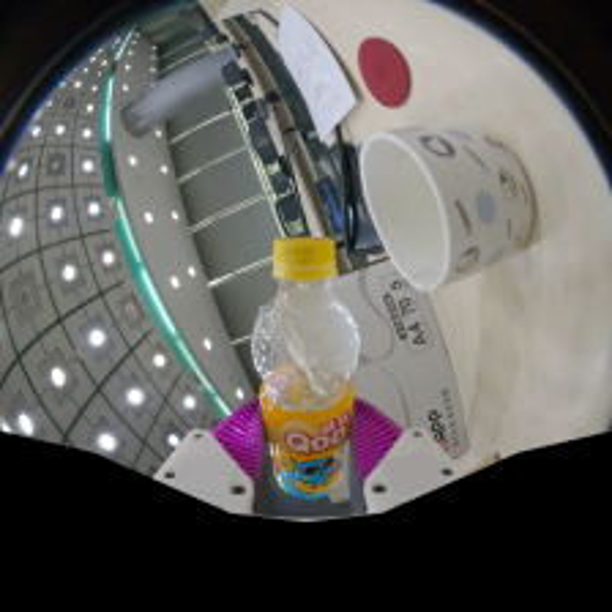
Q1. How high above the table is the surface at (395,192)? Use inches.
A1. It's 2.5in up.

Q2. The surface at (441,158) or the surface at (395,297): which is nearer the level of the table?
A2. The surface at (395,297) is lower.

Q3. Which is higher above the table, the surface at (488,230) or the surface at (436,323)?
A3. The surface at (488,230) is higher.

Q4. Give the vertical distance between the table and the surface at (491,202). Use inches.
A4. It's 2.2in up.

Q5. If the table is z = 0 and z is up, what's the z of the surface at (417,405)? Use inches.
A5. Its height is 2.5in.

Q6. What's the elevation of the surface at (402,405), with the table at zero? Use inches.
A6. It's 3.3in up.

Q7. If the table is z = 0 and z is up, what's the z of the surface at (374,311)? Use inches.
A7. Its height is 3.1in.

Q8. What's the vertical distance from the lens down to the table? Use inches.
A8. It's 5.6in up.

